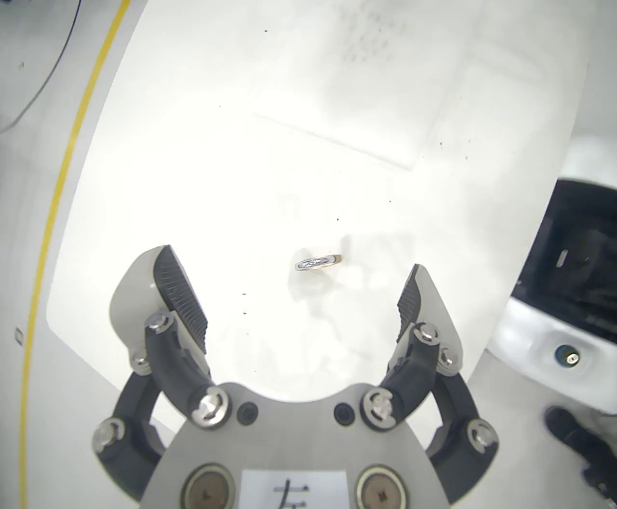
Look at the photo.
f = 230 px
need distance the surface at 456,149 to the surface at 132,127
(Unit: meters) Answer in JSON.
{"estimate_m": 0.432}
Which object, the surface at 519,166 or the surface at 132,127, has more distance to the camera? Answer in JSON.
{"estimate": "surface at 132,127"}
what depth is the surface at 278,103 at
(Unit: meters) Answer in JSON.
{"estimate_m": 0.271}
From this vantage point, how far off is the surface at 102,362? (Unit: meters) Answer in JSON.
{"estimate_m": 0.353}
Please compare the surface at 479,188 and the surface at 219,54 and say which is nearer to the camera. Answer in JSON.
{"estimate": "surface at 479,188"}
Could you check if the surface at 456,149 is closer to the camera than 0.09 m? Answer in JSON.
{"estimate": false}
